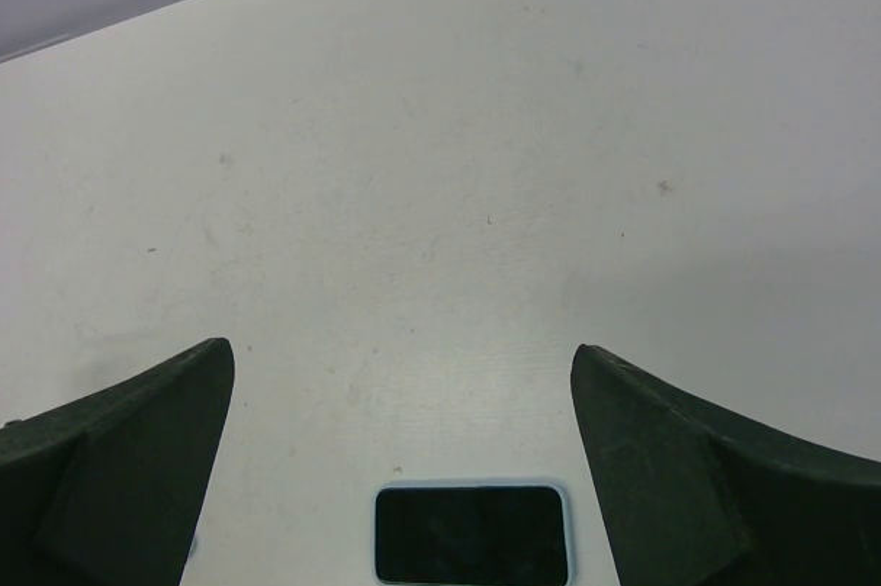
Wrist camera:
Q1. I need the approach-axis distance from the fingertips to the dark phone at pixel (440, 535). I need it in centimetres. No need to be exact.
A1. Roughly 5 centimetres.

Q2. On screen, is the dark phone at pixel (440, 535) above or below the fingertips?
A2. The dark phone at pixel (440, 535) appears below the fingertips in the photo.

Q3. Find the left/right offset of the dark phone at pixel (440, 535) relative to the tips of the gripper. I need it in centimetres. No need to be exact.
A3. Should be 2 centimetres right.

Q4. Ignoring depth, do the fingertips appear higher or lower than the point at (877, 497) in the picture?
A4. The fingertips are higher in the picture.

